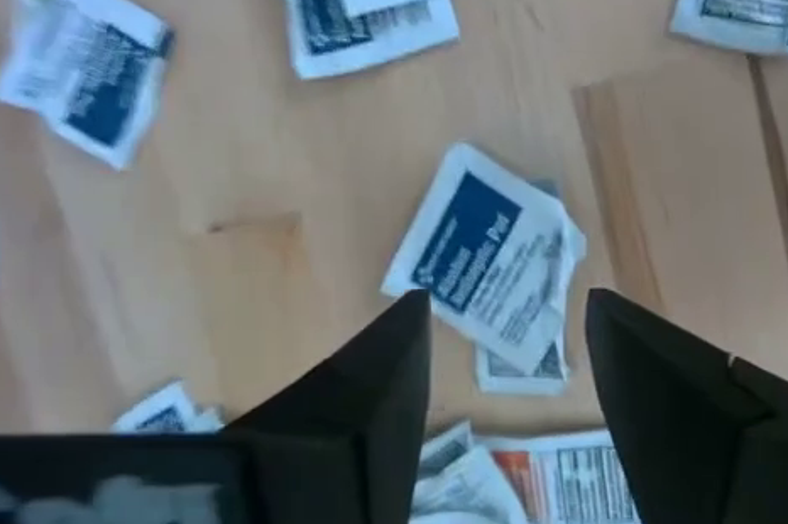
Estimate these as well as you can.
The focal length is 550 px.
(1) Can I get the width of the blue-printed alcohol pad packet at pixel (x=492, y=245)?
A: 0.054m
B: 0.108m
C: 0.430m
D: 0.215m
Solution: A
